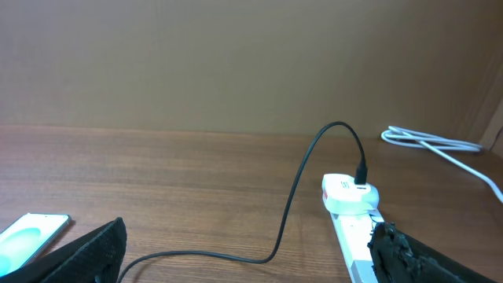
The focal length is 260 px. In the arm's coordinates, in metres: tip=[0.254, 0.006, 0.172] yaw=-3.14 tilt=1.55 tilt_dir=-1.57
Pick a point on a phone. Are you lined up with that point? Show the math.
Phone: at (27, 237)
Where the gripper would land, going straight down: below the image
Gap right in the image ~ -0.275 m
Gap up in the image ~ 0.160 m
Image right, in the arm's axes = (cos(yaw), sin(yaw)) = (cos(-3.14), sin(-3.14)) = (-1.000, -0.002)
Image up, in the arm's axes = (-sin(yaw), cos(yaw)) = (0.002, -1.000)
Move = gap right * image right + gap up * image up = -0.275 * (-1.000, -0.002) + 0.160 * (0.002, -1.000) = (0.275, -0.159) m
Goal = tip + move = (0.254, 0.006) + (0.275, -0.159) = (0.529, -0.153) m
Length of the move = sqrt(0.275**2 + (-0.159)**2) = 0.318 m
Lined up (within 0.02 m)? 0.318 >= 0.02, so no
